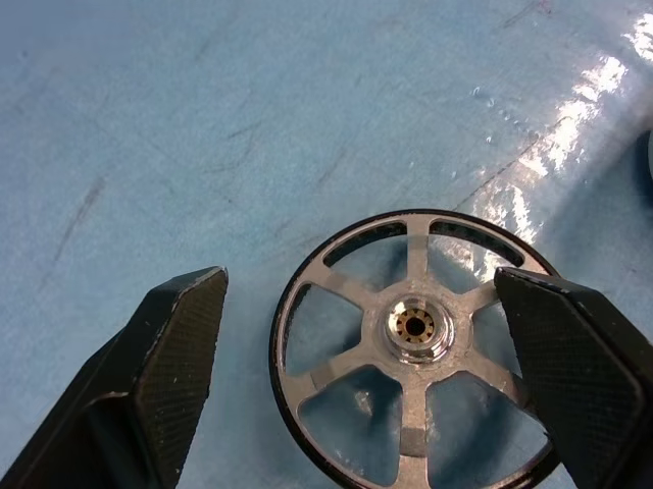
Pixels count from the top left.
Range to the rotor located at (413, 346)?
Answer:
Maybe 10.4 cm.
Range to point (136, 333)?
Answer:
Maybe 6.8 cm.
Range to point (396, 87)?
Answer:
Maybe 17.8 cm.
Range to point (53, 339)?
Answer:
Maybe 15.0 cm.
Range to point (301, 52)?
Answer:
Maybe 19.0 cm.
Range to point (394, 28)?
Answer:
Maybe 19.2 cm.
